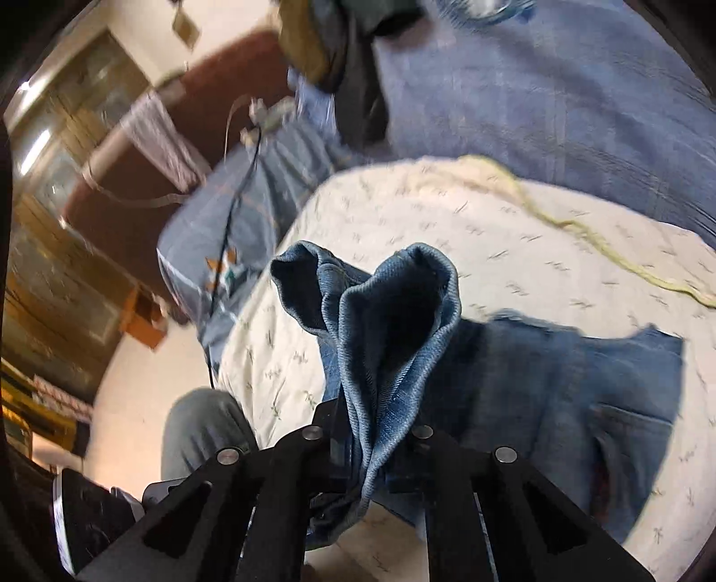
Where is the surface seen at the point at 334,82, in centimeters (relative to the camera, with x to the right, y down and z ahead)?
(-5.7, -44.8, 41.7)

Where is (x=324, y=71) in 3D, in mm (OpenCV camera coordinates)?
(-79, -471, 402)

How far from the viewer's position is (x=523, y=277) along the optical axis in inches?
10.00

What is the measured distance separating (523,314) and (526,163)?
0.239m

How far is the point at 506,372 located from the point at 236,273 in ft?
1.571

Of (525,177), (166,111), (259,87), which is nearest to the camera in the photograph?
(525,177)

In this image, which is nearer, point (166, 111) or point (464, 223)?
point (464, 223)

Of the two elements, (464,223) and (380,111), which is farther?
(380,111)

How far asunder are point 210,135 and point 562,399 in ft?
3.344

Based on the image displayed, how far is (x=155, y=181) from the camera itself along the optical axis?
63.6 centimetres

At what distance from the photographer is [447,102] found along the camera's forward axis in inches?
13.12

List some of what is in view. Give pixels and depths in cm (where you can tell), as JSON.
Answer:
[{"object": "bedspread", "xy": [515, 233], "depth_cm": 28.6}, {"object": "pants", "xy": [394, 323]}, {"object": "back pocket", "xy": [627, 425]}, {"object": "dark red headboard", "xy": [134, 179]}, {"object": "knee", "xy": [202, 430]}]

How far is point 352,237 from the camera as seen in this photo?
1.333 ft

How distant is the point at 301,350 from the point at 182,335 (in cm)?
160.3

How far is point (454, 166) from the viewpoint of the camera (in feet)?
1.228

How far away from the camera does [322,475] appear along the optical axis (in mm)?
63

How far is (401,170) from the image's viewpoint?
425 mm

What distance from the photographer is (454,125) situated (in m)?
0.352
